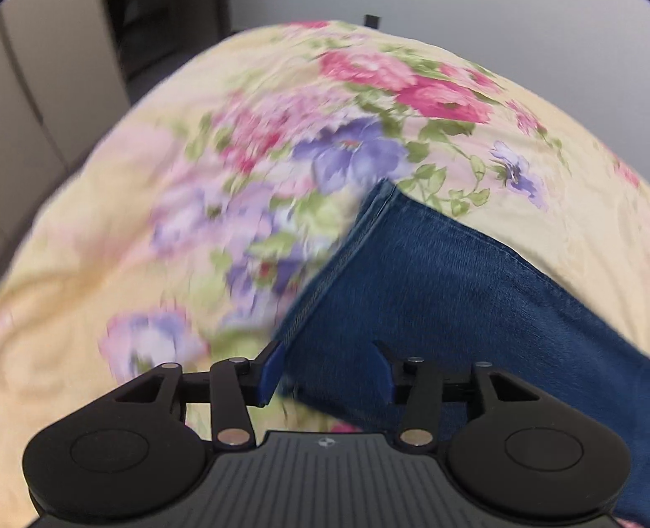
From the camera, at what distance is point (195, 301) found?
204 millimetres

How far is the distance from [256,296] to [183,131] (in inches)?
7.94

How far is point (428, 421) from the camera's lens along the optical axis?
65 millimetres

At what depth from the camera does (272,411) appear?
181mm

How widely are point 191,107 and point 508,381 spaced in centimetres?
36.8

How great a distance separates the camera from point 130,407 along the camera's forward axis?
2.40 inches

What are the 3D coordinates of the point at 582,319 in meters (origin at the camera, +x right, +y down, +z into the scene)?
(0.254, 0.053, 0.225)

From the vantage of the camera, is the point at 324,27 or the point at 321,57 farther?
the point at 324,27

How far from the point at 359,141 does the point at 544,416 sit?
0.931 ft

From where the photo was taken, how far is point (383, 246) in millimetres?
235

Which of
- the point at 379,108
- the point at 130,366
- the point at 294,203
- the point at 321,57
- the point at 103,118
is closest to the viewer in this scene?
the point at 130,366

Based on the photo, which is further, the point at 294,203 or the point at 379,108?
the point at 379,108

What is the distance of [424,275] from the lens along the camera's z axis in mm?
226

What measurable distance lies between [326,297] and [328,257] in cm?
3.3

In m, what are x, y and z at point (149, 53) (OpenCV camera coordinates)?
(-1.198, -1.455, 1.514)

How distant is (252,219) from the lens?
24.3cm

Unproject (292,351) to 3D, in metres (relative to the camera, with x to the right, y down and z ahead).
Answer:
(-0.021, 0.057, 0.197)

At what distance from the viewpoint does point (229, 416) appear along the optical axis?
67 mm

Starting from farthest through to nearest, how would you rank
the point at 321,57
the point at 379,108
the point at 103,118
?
the point at 103,118, the point at 321,57, the point at 379,108

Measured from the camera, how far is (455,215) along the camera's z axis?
26.3 centimetres

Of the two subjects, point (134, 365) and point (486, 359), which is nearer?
point (134, 365)

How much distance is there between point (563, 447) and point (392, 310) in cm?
16.8

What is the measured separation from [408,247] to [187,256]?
171mm
